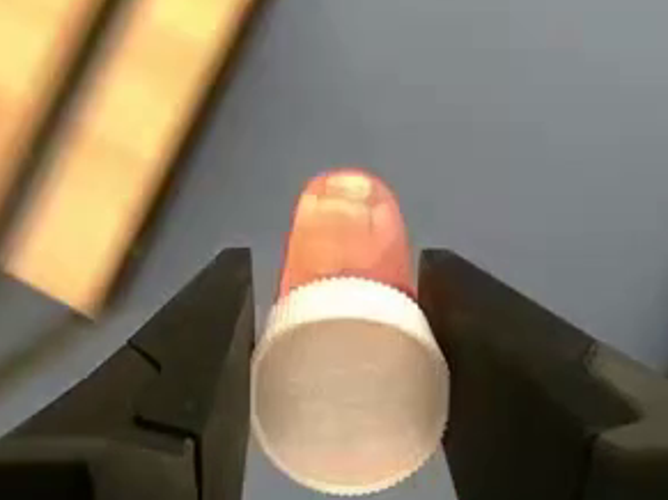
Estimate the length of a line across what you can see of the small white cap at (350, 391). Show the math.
Actual size ≈ 2.6 cm
Edge pixels: (350, 278), (350, 494)
Size in the image = 494 - 278 = 216 px
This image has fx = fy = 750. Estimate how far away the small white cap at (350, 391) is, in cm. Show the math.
Depth = focal length * actual size / size in the image = 750 * 2.6 / 216 = 9.0 cm
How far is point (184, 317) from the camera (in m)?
0.082
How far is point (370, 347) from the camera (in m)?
0.089
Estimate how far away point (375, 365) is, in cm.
8.9
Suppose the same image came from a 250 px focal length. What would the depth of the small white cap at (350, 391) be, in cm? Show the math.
Depth = focal length * actual size / size in the image = 250 * 2.6 / 216 = 3.0 cm
